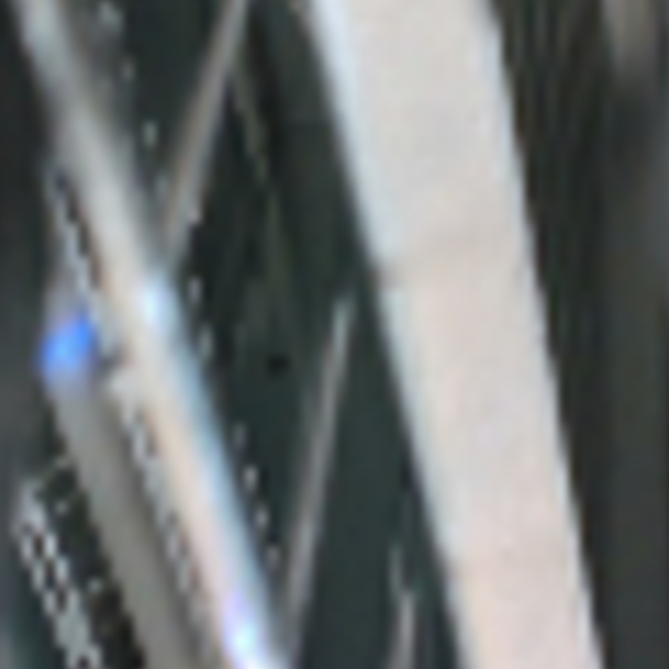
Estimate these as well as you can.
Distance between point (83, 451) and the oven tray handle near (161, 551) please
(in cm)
2 centimeters
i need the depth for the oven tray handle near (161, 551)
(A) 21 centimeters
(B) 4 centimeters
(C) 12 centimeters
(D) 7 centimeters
A
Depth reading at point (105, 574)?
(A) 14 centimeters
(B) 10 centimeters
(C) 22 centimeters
C
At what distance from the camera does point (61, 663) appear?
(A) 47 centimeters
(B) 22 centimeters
B
